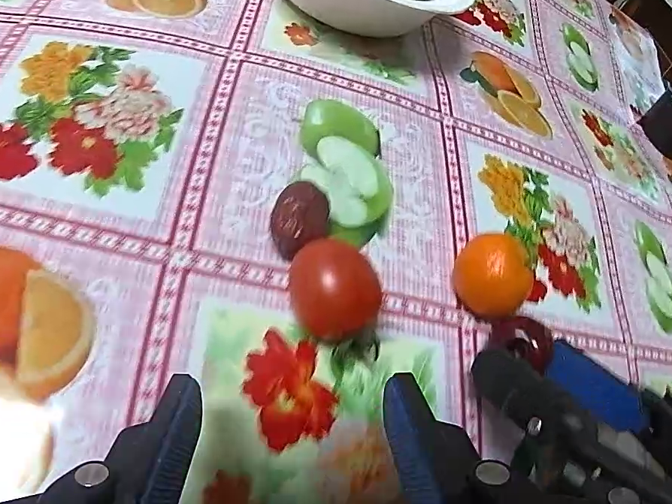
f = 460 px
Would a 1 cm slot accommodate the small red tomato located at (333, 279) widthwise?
Nope.
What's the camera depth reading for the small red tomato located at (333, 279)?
About 14.7 cm.
